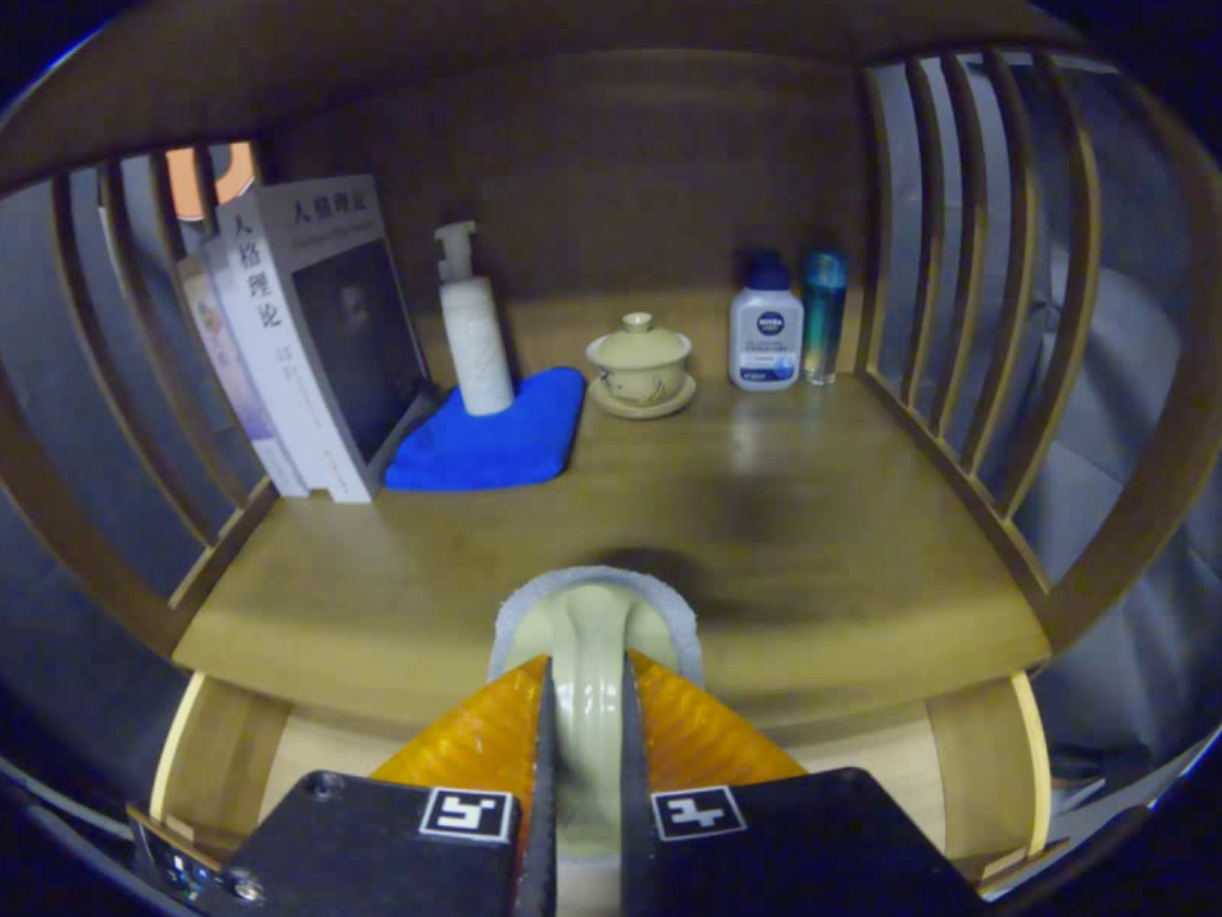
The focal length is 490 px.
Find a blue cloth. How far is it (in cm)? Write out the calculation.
Pixel: (468, 451)
Edge pixels: (398, 446), (577, 421)
Size in the image = √((577 − 398)² + (446 − 421)²) = 181 px
Real size ≈ 13.9 cm
Depth = focal length × real size / size in the image = 490 × 13.9 / 181 = 37.6 cm
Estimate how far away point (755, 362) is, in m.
0.404
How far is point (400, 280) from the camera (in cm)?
39.7
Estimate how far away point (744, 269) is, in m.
0.380
